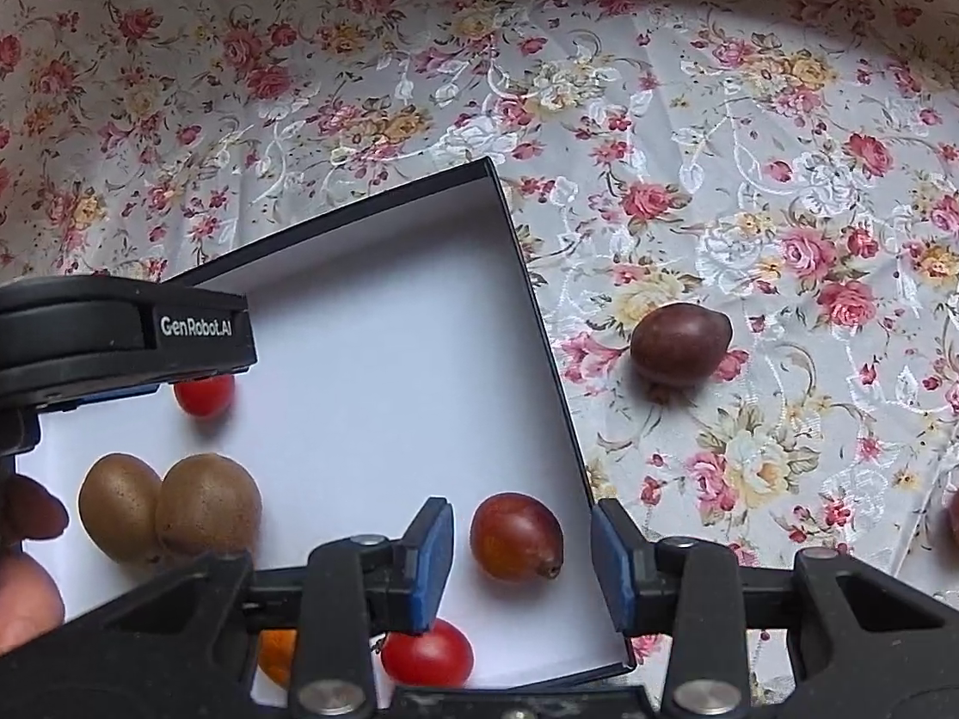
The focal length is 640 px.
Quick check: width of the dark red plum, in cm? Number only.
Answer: 3.6
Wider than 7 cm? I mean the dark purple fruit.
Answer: nope
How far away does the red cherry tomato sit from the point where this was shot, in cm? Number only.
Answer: 28.0
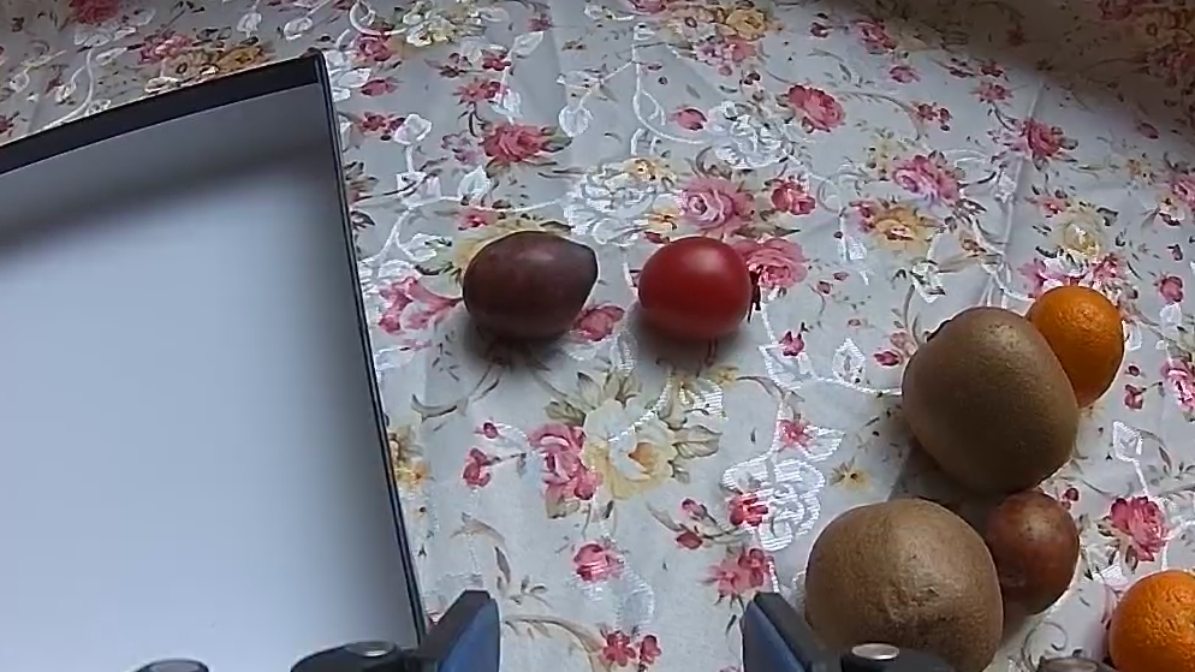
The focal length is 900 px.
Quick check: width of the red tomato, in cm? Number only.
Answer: 3.7
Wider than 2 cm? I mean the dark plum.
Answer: yep
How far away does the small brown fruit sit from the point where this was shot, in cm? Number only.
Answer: 23.1
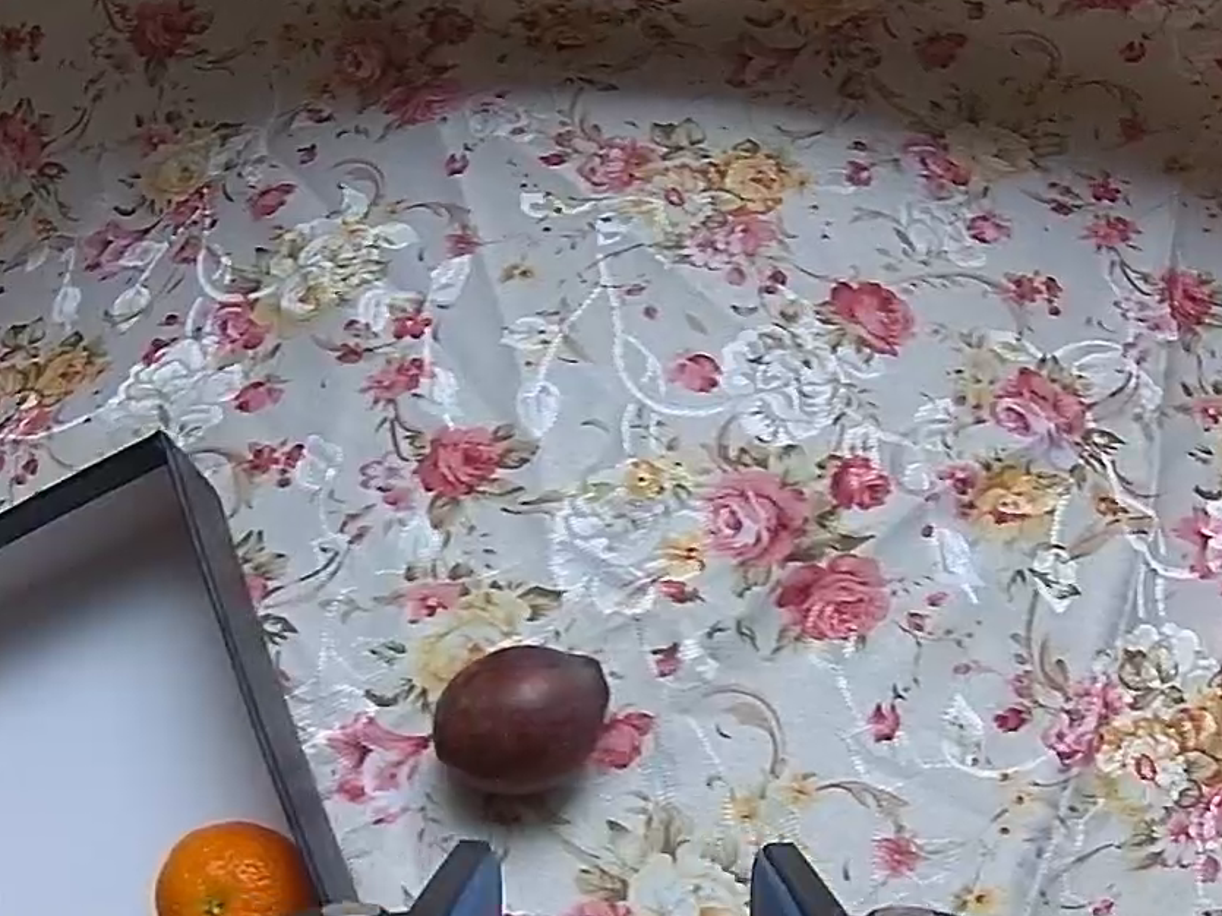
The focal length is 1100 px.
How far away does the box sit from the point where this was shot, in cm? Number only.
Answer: 25.8
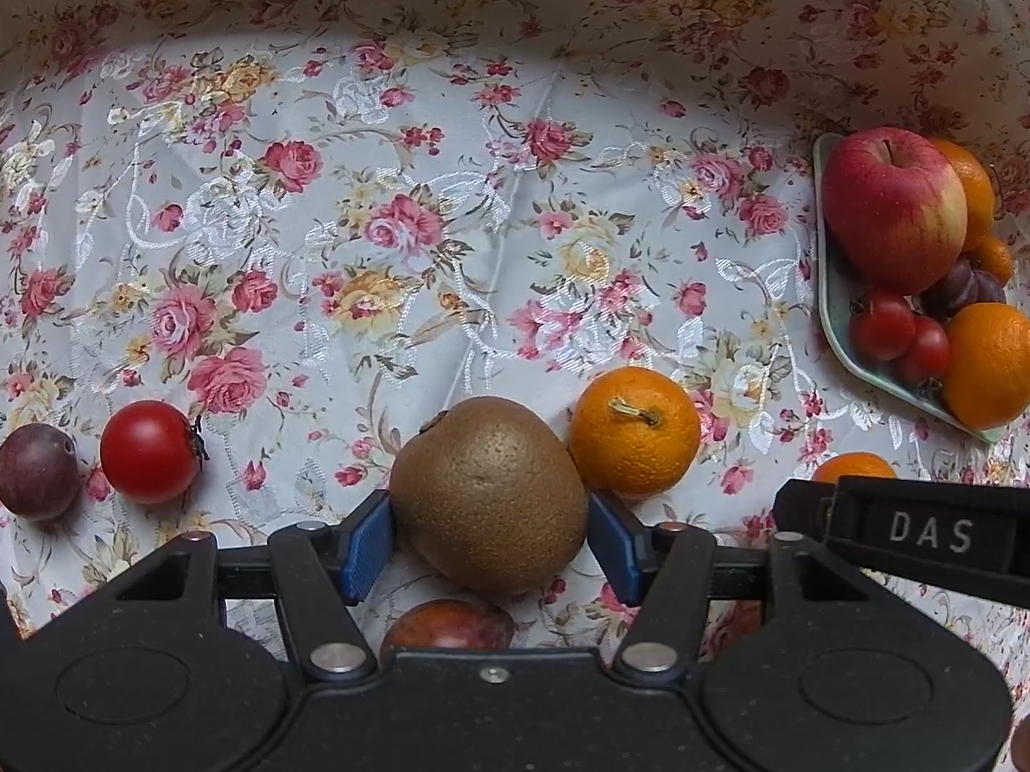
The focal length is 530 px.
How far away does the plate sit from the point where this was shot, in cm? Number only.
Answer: 20.8
